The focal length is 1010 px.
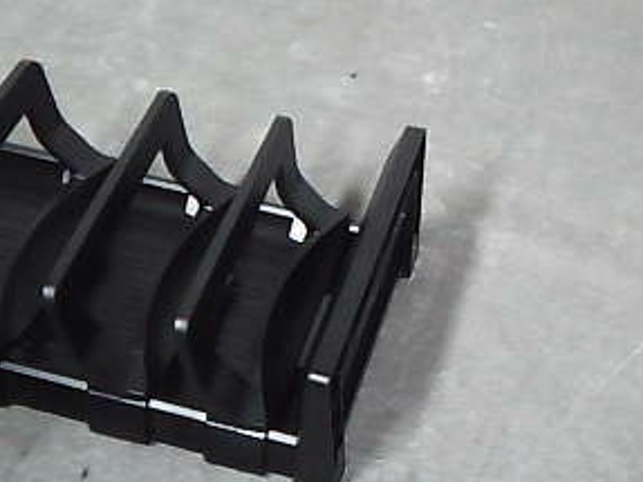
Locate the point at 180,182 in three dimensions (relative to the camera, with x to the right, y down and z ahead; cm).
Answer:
(-5.7, -2.4, 41.7)

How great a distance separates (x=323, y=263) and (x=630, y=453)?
14.1 cm

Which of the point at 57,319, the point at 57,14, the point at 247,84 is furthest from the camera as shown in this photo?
the point at 57,14

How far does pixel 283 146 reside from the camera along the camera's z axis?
38.9 centimetres

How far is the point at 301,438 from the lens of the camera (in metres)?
0.344

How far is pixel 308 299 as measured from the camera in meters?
0.400

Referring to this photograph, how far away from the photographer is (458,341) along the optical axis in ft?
1.345

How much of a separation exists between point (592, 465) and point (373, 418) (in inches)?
3.35

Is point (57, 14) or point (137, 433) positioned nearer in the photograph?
point (137, 433)

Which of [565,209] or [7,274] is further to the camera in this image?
[565,209]

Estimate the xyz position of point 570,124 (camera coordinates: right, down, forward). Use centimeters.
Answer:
(12.1, -5.7, 48.8)

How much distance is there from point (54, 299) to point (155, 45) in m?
0.227

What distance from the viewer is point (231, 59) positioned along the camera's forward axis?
0.521 m

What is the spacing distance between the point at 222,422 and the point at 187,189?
0.105 meters

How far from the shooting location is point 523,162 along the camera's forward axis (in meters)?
0.472

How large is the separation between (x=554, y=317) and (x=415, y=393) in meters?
0.070

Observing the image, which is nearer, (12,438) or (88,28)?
(12,438)

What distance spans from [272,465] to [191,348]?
66mm

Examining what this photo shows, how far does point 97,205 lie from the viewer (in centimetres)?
35.7

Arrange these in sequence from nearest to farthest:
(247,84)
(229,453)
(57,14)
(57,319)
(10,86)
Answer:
(57,319) < (229,453) < (10,86) < (247,84) < (57,14)

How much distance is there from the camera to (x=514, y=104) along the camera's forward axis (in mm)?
497

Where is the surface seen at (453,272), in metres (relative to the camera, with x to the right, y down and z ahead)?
(0.057, 0.014, 0.433)

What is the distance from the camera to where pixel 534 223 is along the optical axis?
0.449m
